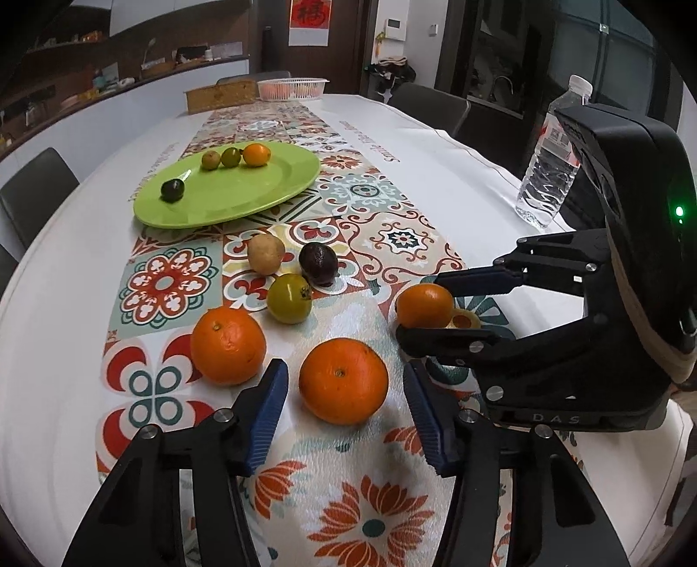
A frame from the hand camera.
Operator: If you swept your eyes up from the bottom edge of the picture, which of the small orange near x=344, y=380 or the dark fruit near x=318, y=261 would you come to first?
Robot: The small orange.
Operator: If I add a logo on one half, which half keeps it off the wicker box near x=235, y=93, right or left?
Robot: Right.
Operator: If the wrist turned the camera away from the green plate near x=218, y=196, would it be turning left or right?
Robot: Right.
